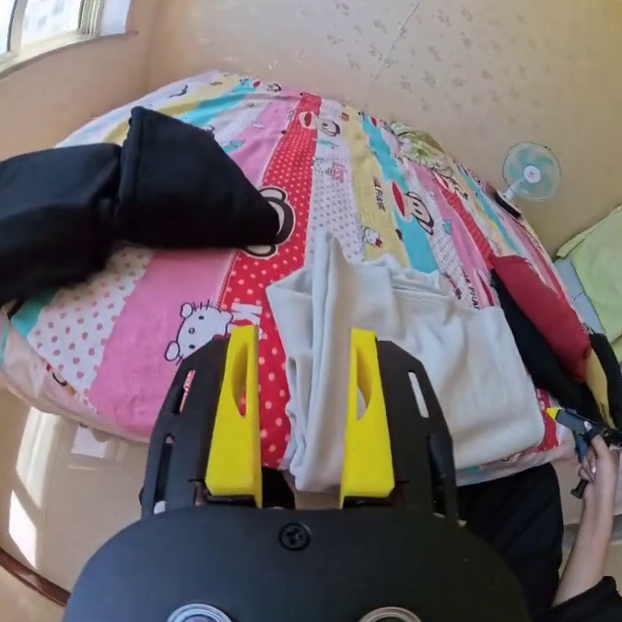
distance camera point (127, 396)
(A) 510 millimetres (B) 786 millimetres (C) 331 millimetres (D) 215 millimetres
D
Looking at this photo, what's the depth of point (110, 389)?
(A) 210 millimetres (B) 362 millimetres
A
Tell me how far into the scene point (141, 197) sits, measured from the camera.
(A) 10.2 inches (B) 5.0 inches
A
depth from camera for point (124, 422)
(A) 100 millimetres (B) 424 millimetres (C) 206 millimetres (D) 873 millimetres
C
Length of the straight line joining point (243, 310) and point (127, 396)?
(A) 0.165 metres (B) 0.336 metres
A
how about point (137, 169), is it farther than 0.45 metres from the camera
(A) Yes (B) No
B
